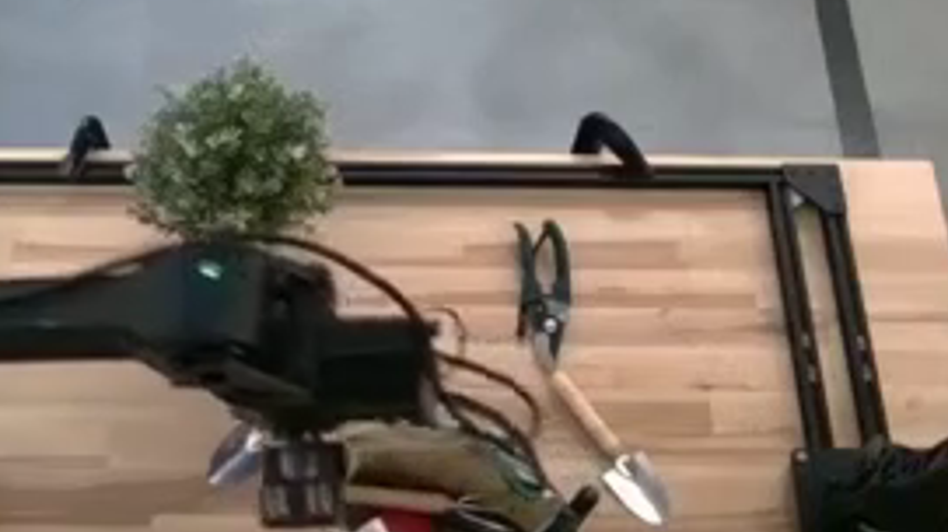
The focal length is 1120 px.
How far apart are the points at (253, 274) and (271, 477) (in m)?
0.189
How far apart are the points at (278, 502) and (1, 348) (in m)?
0.213
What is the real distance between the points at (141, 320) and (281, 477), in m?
0.190
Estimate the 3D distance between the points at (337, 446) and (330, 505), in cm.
5.2
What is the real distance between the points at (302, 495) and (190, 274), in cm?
20.3
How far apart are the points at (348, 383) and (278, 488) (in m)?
0.137
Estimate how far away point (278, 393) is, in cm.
61.4
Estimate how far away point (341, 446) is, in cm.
77.4
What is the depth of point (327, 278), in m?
0.773
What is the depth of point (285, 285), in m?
0.648
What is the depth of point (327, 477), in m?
0.740
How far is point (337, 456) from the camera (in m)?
0.773
